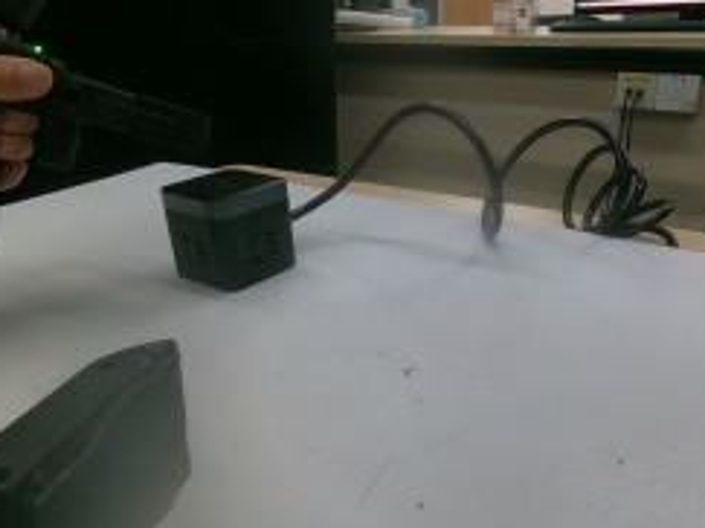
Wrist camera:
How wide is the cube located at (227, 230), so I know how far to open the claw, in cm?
7.0cm wide.
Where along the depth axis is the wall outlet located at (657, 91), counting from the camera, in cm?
Looks like 135.0cm.
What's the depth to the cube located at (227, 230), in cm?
Roughly 36.0cm from the viewpoint.
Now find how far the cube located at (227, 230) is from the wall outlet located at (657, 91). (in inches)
Around 49.5in.
